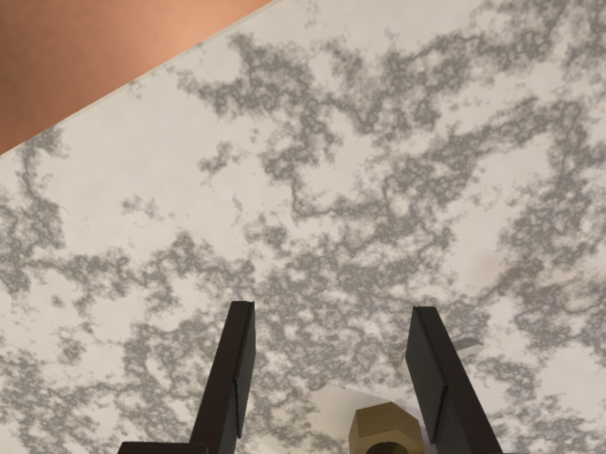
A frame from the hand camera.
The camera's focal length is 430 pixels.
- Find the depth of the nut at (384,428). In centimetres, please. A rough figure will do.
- Around 24 centimetres
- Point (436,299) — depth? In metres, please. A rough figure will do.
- Around 0.23 metres
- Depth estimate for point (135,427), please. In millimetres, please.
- Around 273 millimetres
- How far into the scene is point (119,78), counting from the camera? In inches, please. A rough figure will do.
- Around 36 inches
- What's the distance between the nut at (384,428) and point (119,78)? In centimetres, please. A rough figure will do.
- Around 91 centimetres
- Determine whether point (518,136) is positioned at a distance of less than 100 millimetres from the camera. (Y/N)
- N
